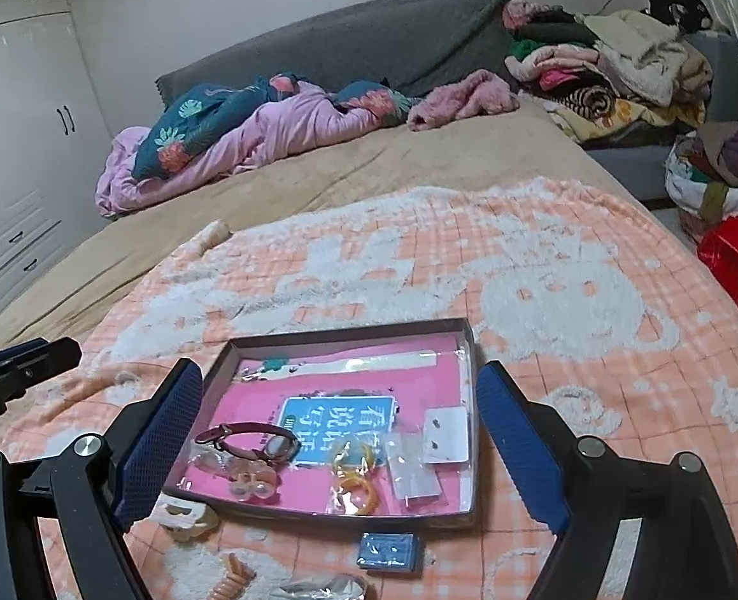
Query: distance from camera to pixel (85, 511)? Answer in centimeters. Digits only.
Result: 5.3
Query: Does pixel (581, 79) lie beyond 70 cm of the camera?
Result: Yes.
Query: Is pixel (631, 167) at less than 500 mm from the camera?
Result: No.
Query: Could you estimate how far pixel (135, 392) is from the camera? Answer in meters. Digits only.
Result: 0.487
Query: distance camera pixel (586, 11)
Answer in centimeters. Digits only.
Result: 145.8
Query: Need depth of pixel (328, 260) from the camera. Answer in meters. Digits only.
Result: 0.683
